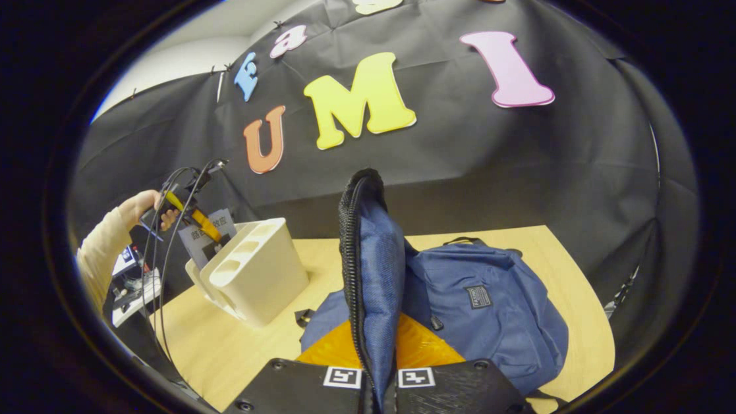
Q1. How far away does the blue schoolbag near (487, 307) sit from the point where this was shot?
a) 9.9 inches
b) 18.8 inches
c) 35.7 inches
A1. a

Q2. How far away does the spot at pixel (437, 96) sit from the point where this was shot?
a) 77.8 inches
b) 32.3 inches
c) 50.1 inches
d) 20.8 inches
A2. d

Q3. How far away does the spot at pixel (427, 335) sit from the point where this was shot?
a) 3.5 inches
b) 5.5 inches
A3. a

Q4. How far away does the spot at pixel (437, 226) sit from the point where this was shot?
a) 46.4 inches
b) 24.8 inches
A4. b

